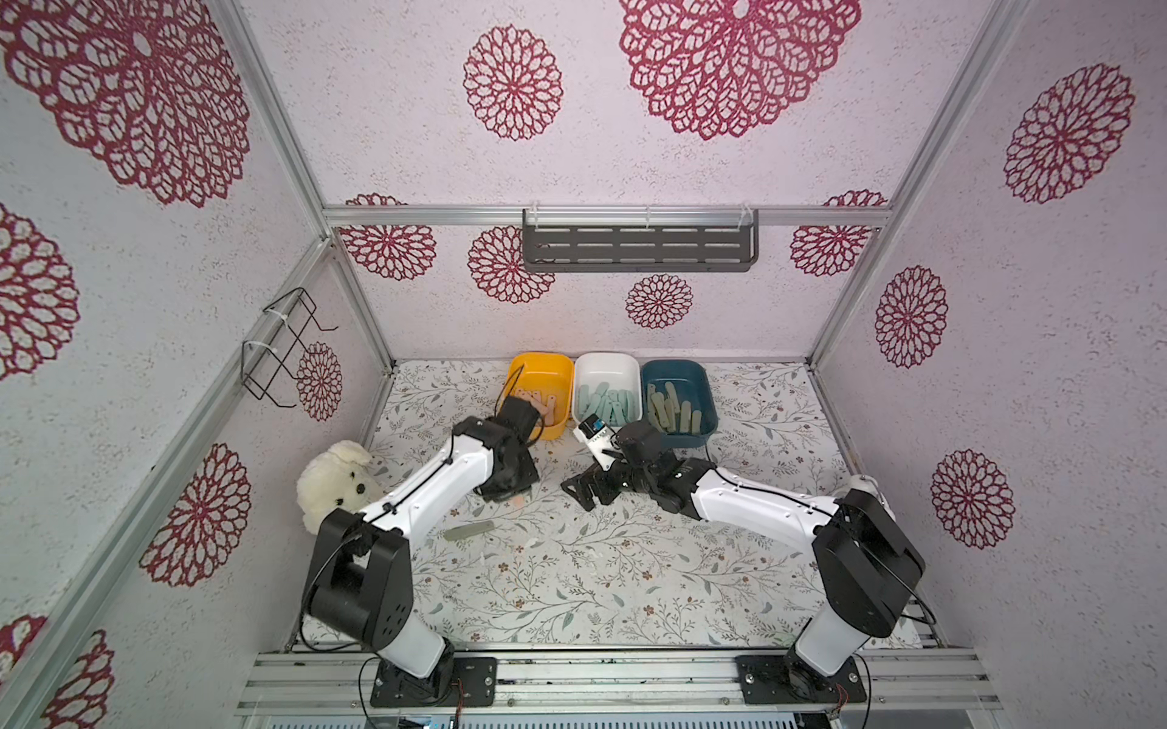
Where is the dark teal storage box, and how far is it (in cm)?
(691, 379), 116.3 cm
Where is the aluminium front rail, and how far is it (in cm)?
(357, 678), 70.9 cm
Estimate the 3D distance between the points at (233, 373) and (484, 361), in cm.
60.5
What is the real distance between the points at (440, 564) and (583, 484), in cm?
35.6
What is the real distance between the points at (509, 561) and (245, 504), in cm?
46.5
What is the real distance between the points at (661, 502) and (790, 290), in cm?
74.1
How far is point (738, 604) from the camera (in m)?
0.84
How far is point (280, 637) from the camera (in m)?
0.85
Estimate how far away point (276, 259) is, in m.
0.83
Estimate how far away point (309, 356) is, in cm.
93.3
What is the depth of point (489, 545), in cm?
91.1
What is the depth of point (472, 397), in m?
1.17
